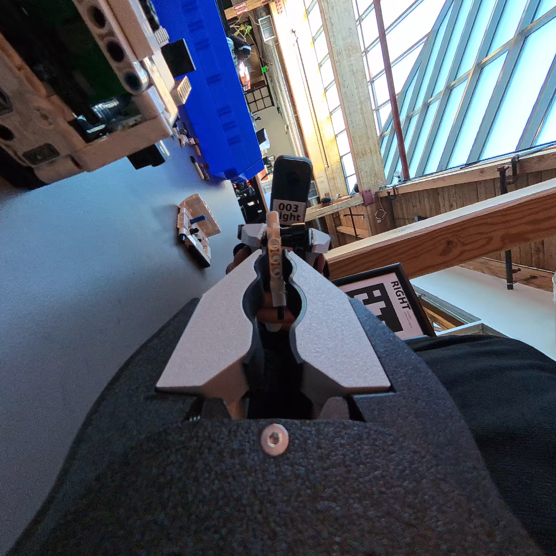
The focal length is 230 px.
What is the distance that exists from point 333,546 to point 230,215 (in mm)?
518

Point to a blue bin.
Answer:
(216, 90)

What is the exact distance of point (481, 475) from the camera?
4.8 cm

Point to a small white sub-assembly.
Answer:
(197,228)

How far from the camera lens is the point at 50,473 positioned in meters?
0.08

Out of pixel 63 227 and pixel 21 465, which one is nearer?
pixel 21 465

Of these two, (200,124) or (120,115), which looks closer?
(120,115)

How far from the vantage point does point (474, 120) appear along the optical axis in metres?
4.15

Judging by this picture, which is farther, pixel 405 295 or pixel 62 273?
pixel 405 295

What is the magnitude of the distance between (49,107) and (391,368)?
0.470ft

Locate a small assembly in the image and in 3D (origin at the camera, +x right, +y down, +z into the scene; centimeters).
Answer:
(275,255), at (-0.1, -1.3, 13.5)

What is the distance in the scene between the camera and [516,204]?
81.9 cm

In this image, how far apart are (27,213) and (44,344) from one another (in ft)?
0.18

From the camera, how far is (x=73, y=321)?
99 mm

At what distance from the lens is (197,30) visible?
1.185 ft

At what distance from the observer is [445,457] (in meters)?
0.05

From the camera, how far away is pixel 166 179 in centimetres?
23.6

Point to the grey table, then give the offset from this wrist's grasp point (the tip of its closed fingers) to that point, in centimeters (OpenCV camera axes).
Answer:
(75, 270), offset (-9.3, 1.1, -4.5)

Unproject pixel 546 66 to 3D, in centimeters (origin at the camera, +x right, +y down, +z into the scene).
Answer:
(355.1, -280.0, 308.8)

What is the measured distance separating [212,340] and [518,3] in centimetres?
633.4

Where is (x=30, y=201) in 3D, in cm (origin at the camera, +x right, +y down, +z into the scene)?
(-10.3, -3.2, 9.7)
